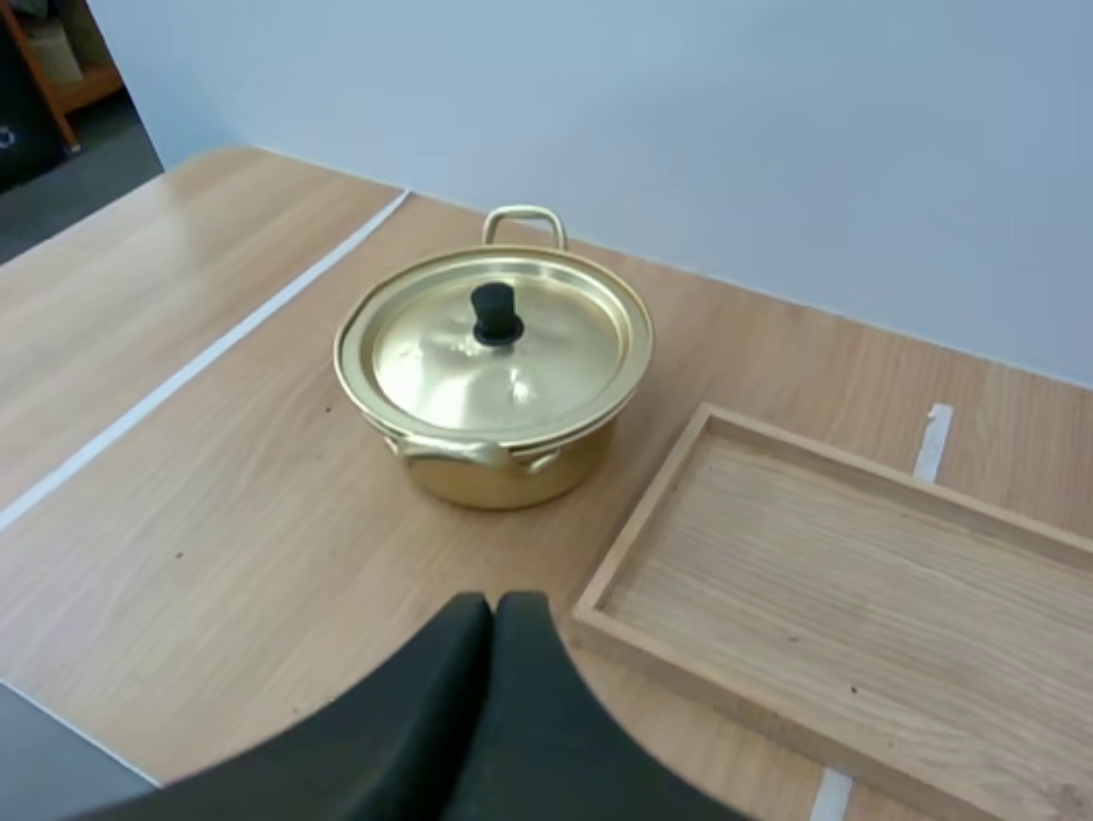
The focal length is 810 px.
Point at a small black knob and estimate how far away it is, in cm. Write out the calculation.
Position in the image: (502, 326)
Endpoints: (493, 282), (500, 346)
Size in pixels = sqrt((500 - 493)**2 + (346 - 282)**2) = 64 px
True size ~ 3.1 cm
Depth = focal length * true size / size in pixels = 810 * 3.1 / 64 = 39.2 cm
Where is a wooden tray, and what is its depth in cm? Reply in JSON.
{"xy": [986, 663], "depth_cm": 34.3}
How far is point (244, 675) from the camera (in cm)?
35.1
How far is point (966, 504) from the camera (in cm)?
38.6
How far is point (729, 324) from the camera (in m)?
0.494
